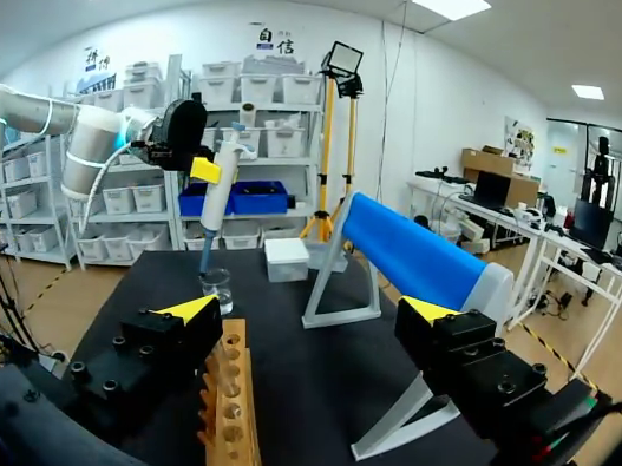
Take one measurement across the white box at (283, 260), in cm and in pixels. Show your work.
Real size ≈ 10.2 cm
Endpoints: (267, 261), (309, 259)
Size in pixels = √((309 - 267)² + (261 - 259)²) = 42 px
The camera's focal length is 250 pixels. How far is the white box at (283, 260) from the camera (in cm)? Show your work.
Depth = focal length · real size / size in pixels = 250 · 10.2 / 42 = 60.7 cm
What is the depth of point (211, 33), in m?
1.837
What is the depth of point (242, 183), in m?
2.313
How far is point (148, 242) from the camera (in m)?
1.697
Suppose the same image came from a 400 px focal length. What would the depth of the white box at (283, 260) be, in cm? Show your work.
Depth = focal length · real size / size in pixels = 400 · 10.2 / 42 = 97.1 cm
